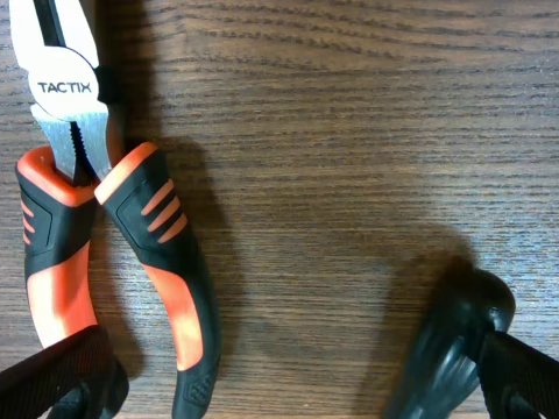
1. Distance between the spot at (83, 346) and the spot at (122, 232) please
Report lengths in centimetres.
2.7 cm
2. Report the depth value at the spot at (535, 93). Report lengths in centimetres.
9.1 cm
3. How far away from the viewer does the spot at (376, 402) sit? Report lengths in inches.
5.3 in
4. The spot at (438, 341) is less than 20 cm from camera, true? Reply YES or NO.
YES
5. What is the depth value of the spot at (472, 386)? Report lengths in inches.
4.1 in
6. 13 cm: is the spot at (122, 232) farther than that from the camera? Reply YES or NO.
NO
